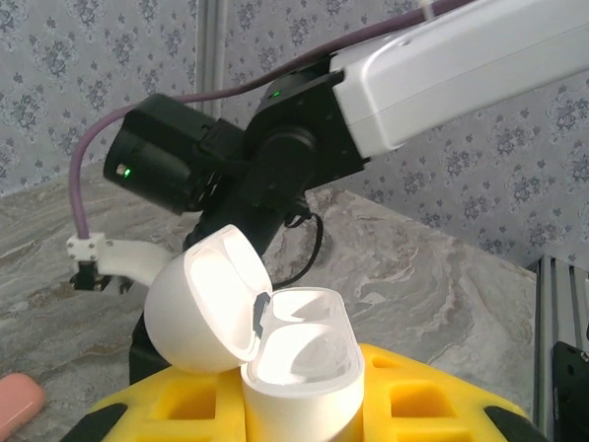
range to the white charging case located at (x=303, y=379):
6.5 cm
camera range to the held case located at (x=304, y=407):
5.8 cm
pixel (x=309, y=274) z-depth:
52.1 cm
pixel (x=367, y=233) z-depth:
62.5 cm
